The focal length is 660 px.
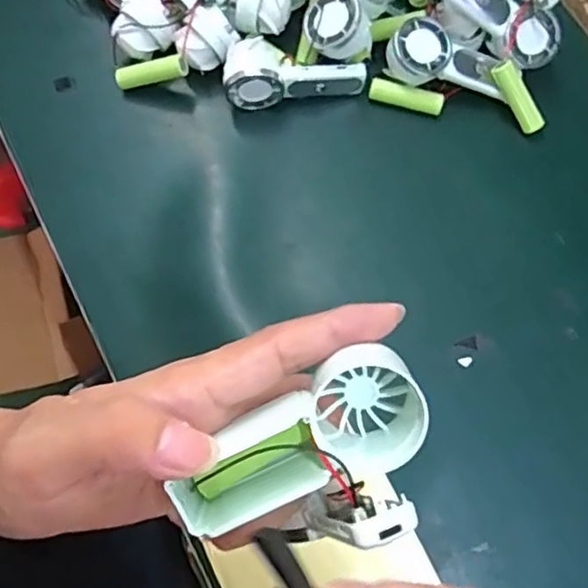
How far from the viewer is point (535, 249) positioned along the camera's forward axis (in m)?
0.41

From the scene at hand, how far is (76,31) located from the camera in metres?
0.48

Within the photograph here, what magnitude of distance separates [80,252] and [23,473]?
0.782 ft

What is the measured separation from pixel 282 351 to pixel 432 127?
266mm

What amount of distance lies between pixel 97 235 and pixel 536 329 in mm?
287

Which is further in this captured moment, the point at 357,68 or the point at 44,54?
the point at 44,54

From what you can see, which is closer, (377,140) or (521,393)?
(521,393)

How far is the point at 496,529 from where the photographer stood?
14.80 inches

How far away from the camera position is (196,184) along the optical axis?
432mm

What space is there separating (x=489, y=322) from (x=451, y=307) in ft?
0.08

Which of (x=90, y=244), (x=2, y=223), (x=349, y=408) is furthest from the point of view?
(x=2, y=223)

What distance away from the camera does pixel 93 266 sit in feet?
1.40

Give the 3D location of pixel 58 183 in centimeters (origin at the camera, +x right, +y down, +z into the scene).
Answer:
(-16.3, -7.7, 45.6)

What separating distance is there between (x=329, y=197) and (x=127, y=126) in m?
0.15

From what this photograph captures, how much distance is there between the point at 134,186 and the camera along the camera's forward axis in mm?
438

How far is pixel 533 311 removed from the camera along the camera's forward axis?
0.41 meters

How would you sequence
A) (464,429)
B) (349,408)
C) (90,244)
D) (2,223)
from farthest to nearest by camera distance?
1. (2,223)
2. (90,244)
3. (464,429)
4. (349,408)

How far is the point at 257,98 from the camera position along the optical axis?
17.24 inches

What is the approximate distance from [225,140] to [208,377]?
256mm

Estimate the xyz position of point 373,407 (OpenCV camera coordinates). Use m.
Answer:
(0.030, 0.043, 0.250)

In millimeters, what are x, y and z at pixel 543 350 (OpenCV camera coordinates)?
(153, 35, 400)

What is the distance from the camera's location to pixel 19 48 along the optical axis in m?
0.50
